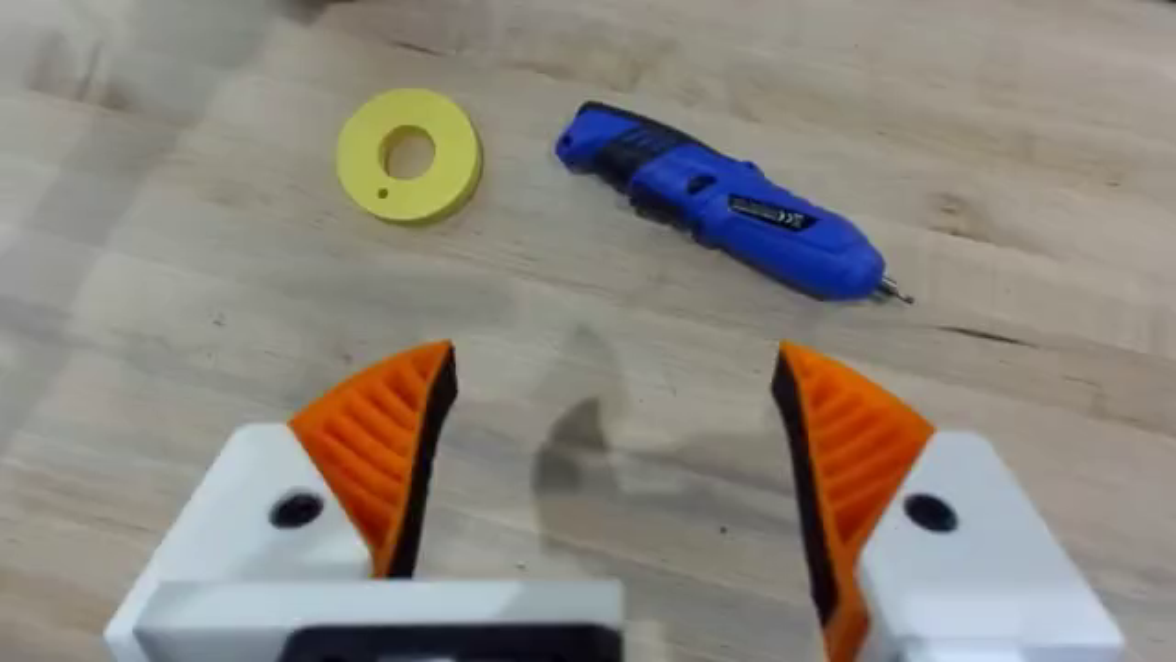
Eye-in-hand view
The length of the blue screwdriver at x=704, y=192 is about 22.3 centimeters.
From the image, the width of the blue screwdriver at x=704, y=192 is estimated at 5.2 centimeters.
